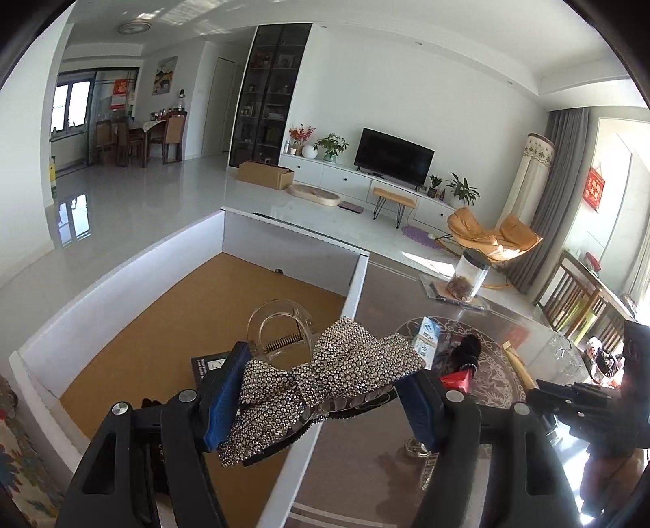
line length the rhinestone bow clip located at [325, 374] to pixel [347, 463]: 23.1 cm
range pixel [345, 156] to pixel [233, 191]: 142.2 cm
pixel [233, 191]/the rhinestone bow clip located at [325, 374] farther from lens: pixel [233, 191]
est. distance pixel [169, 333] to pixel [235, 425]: 32.0 cm
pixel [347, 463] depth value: 23.5 cm
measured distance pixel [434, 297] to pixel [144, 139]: 436.3 cm
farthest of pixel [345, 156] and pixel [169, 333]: pixel [345, 156]
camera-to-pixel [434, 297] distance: 57.6 cm
